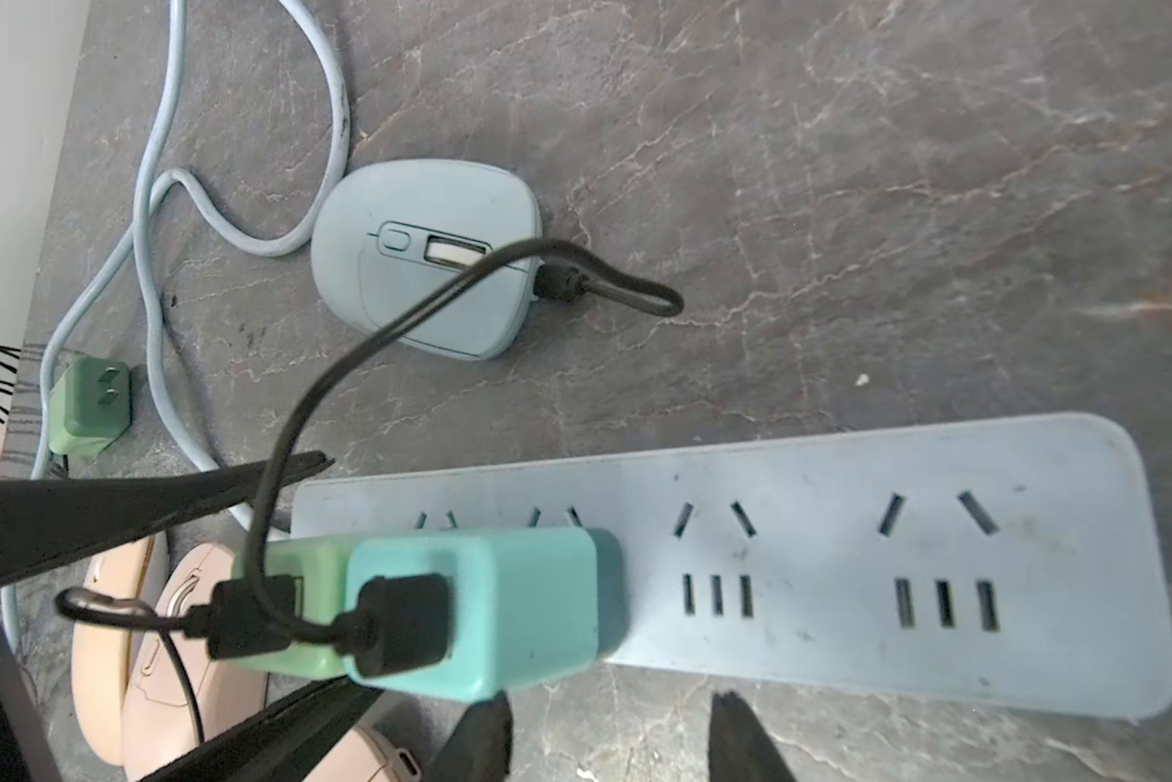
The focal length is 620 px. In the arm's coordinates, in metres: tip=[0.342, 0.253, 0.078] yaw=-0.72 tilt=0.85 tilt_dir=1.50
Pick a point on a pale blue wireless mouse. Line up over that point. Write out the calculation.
Pale blue wireless mouse: at (424, 254)
Spot straight below the gripper: (717, 669)
Gap right in the picture ≈ -0.091 m
Gap up in the picture ≈ 0.099 m
Picture right, in the arm's axes = (cos(yaw), sin(yaw)) = (cos(-0.72), sin(-0.72)) = (0.752, -0.659)
Picture up, in the arm's axes = (-sin(yaw), cos(yaw)) = (0.659, 0.752)
Move = gap right × picture right + gap up × picture up = -0.091 × (0.752, -0.659) + 0.099 × (0.659, 0.752) = (-0.003, 0.134) m
New position = tip + move = (0.342, 0.253) + (-0.003, 0.134) = (0.339, 0.387) m
Length of the move = √((-0.003)² + 0.134²) = 0.134 m
Lined up before the move (within 0.02 m)? 0.134 ≥ 0.02, so no
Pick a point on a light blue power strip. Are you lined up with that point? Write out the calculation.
Light blue power strip: at (840, 579)
Spot straight below the gripper: (717, 669)
Gap right in the picture ≈ 0.025 m
Gap up in the picture ≈ 0.018 m
Picture right, in the arm's axes = (cos(yaw), sin(yaw)) = (cos(-0.72), sin(-0.72)) = (0.752, -0.659)
Picture up, in the arm's axes = (-sin(yaw), cos(yaw)) = (0.659, 0.752)
Move = gap right × picture right + gap up × picture up = 0.025 × (0.752, -0.659) + 0.018 × (0.659, 0.752) = (0.031, -0.003) m
New position = tip + move = (0.342, 0.253) + (0.031, -0.003) = (0.373, 0.250) m
Length of the move = √(0.031² + (-0.003)²) = 0.031 m
Lined up (within 0.02 m)? 0.031 ≥ 0.02, so no
